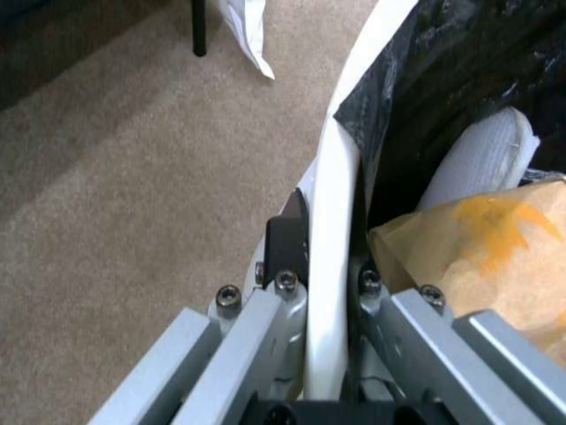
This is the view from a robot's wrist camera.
lens-to-pixel (347, 18) distance: 27.7 inches
pixel (489, 297) depth (from camera): 4.8 inches
closest between pixel (56, 404) and pixel (240, 66): pixel (56, 404)
pixel (262, 151) z-depth: 20.0 inches
pixel (187, 54) distance from viewpoint: 21.7 inches
depth reading for pixel (283, 54): 24.0 inches
